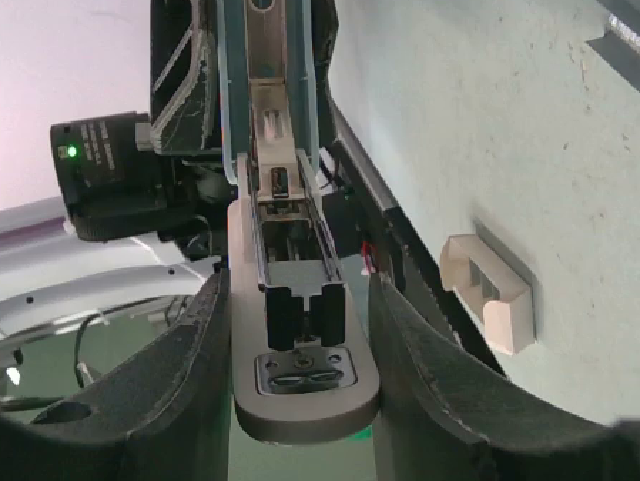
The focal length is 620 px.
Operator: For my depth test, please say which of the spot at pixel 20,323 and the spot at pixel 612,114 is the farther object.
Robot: Farther: the spot at pixel 20,323
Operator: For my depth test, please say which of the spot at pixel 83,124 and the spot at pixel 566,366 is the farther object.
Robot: Farther: the spot at pixel 83,124
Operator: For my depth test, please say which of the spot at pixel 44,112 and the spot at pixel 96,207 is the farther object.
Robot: Farther: the spot at pixel 44,112
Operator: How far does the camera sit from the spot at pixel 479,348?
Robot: That's 35.8 centimeters.
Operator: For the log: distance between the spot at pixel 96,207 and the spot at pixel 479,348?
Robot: Approximately 23.1 centimeters.
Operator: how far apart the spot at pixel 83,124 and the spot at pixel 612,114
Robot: Roughly 27.0 centimeters in a straight line.
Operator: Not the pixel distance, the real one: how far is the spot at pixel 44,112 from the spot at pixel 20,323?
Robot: It's about 37.9 centimeters.
